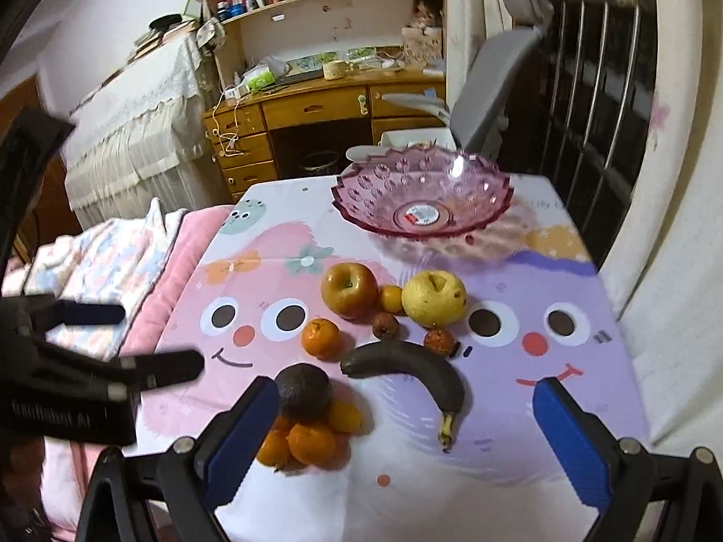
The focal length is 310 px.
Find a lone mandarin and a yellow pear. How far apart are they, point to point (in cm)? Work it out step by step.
Lone mandarin: pixel (320, 339), depth ≈ 32.0 cm
Yellow pear: pixel (434, 298), depth ≈ 32.1 cm
Offset across the image ≈ 12.8 cm
Depth offset = 32.1 − 32.0 = 0.1 cm
Total distance = √(offset across the image² + depth offset²) = √(12.8² + 0.1²) = 12.8 cm
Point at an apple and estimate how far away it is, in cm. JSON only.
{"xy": [350, 290], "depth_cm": 34.3}
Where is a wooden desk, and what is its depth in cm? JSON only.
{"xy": [314, 113], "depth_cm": 113.7}
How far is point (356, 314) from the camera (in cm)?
35.5
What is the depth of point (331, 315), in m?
0.381
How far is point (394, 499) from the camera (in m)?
0.239
